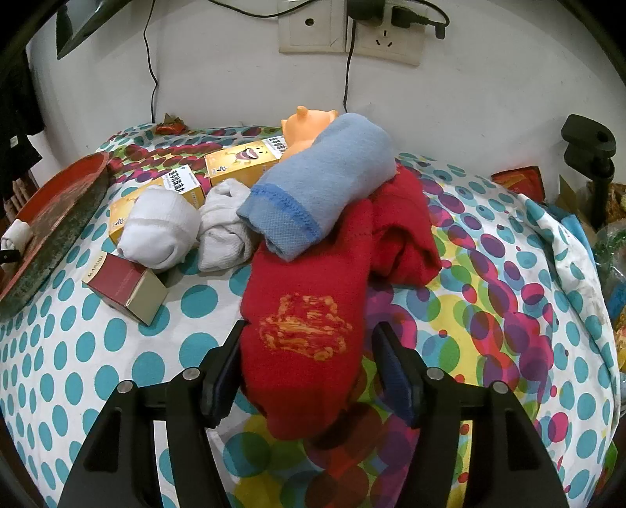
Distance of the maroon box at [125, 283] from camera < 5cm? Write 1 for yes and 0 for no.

0

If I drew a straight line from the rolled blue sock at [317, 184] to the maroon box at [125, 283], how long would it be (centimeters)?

12.1cm

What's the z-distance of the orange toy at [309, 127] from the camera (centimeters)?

16.4cm

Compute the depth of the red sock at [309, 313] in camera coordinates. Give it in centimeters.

8.5cm

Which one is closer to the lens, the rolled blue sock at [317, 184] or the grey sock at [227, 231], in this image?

the rolled blue sock

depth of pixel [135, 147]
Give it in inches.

11.8in

